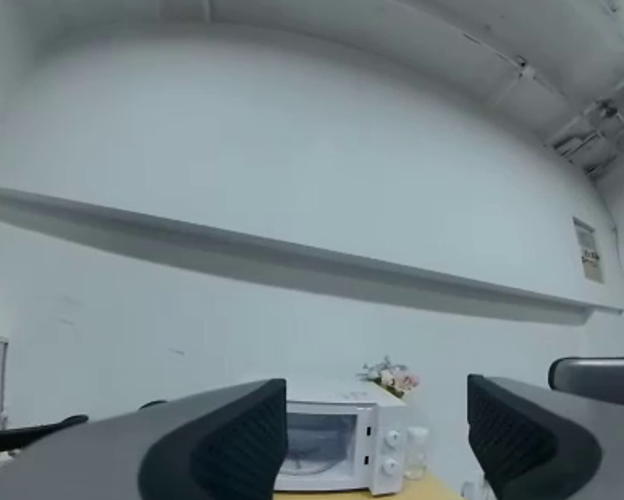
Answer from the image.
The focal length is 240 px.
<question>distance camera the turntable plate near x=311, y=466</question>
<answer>Roughly 522 mm.</answer>
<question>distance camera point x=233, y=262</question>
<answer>Roughly 1100 mm.</answer>
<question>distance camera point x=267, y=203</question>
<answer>Roughly 1037 mm.</answer>
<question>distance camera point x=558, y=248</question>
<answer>Roughly 1166 mm.</answer>
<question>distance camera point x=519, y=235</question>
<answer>Roughly 1147 mm.</answer>
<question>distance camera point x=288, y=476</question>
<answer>Roughly 470 mm.</answer>
